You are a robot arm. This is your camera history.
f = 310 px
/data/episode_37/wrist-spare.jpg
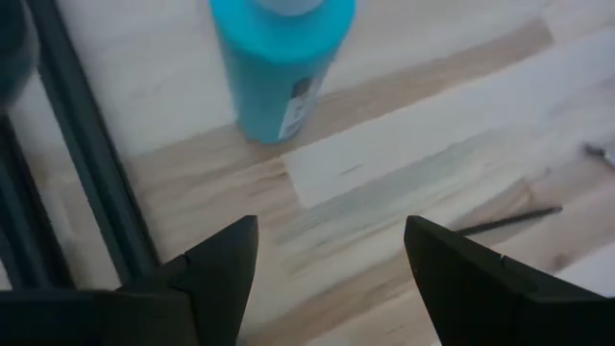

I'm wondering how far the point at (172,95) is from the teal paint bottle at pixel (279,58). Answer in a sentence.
My estimate is 15.5 cm.
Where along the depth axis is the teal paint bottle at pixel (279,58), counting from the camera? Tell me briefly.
Looks like 9.8 cm.
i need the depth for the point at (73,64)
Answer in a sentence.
It's about 19.9 cm away.
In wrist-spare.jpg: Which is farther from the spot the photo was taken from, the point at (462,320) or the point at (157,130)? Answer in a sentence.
The point at (157,130) is deeper.
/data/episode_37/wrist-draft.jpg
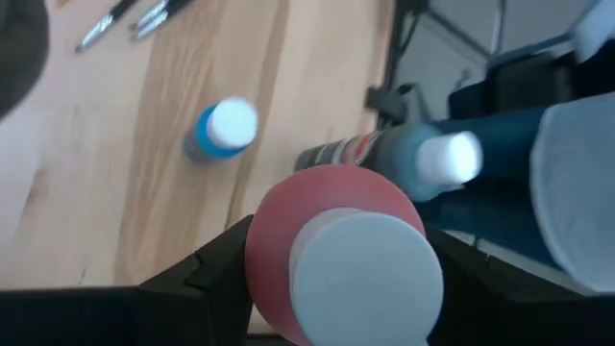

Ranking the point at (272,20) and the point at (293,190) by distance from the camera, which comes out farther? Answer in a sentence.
That's the point at (272,20).
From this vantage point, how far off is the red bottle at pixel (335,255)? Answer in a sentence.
That's 5.6 cm.
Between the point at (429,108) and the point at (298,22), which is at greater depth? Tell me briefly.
the point at (429,108)
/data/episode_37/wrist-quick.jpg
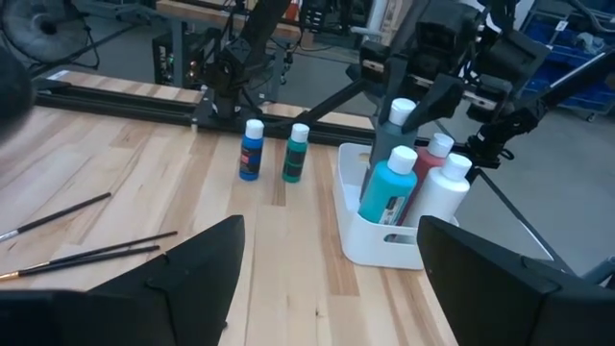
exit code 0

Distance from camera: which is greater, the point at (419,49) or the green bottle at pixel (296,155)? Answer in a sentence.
That would be the green bottle at pixel (296,155).
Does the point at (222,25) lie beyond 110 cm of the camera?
yes
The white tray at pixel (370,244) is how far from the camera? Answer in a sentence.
That's 39.2 cm.
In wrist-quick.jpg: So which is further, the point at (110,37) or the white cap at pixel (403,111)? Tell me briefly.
The point at (110,37), I'd say.
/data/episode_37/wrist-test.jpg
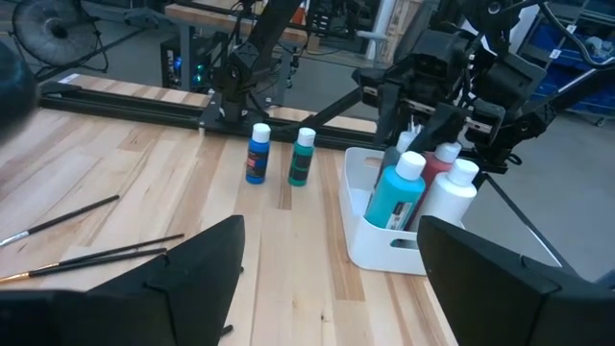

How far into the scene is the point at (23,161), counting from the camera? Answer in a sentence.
That's 46.0 cm.
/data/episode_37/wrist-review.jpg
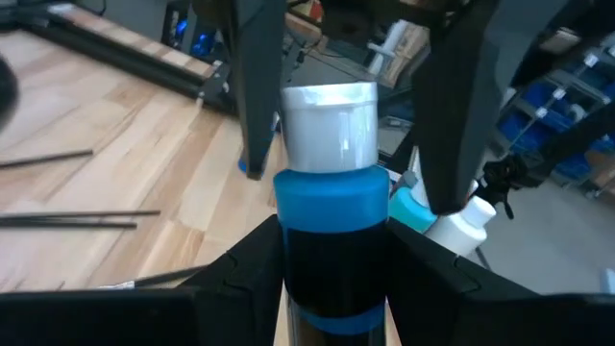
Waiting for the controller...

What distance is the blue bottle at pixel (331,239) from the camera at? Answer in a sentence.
It's 8.0 cm away.
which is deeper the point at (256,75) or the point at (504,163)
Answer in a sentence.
The more distant is the point at (504,163).
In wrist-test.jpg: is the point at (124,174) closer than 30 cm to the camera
no
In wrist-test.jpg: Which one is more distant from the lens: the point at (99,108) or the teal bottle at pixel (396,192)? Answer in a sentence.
The point at (99,108) is further.
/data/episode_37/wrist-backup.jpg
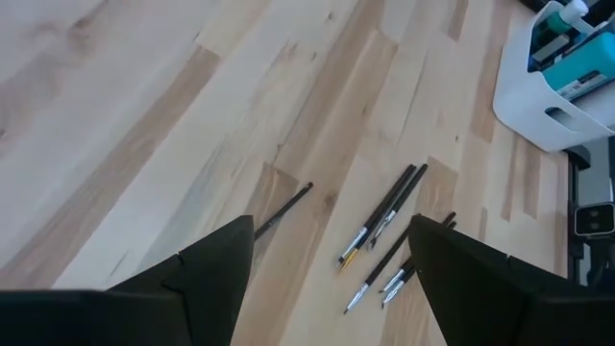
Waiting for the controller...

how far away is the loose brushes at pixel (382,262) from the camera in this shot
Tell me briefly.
Roughly 31.4 cm.
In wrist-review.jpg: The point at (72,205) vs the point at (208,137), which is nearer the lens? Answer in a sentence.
It looks like the point at (72,205) is nearer.
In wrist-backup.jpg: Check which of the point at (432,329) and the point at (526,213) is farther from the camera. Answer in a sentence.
The point at (526,213) is the more distant one.
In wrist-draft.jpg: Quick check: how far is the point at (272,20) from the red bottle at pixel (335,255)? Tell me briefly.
Looks like 29.2 cm.
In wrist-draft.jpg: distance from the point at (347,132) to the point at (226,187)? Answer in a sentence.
It's about 14.2 cm.
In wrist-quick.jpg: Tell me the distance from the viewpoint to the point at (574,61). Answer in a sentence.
It's roughly 357.0 cm from the lens.
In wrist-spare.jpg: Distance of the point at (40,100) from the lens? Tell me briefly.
Approximately 20.1 cm.
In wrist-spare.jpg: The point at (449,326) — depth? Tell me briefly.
Roughly 8.1 cm.
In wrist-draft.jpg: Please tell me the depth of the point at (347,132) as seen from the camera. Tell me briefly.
Roughly 33.4 cm.
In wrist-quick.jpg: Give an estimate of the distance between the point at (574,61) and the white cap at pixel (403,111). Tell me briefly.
455.0 cm
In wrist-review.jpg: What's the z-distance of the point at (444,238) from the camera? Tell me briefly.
Somewhere near 34.2 cm.
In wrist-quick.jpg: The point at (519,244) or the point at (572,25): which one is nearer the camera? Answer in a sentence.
The point at (519,244) sits closer.
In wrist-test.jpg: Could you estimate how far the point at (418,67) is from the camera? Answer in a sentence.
It's about 37.3 cm away.
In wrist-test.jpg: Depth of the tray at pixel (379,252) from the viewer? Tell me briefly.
Somewhere near 39.3 cm.
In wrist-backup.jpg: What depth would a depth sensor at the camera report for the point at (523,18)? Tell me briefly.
Approximately 57.7 cm.
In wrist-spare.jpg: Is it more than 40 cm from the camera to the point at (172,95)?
no
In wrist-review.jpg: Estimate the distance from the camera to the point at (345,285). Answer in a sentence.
The point at (345,285) sits about 8.4 cm away.
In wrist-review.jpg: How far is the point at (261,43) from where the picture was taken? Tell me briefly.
8.0 cm or so.
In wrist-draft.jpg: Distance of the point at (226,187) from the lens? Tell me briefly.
Roughly 26.7 cm from the viewpoint.
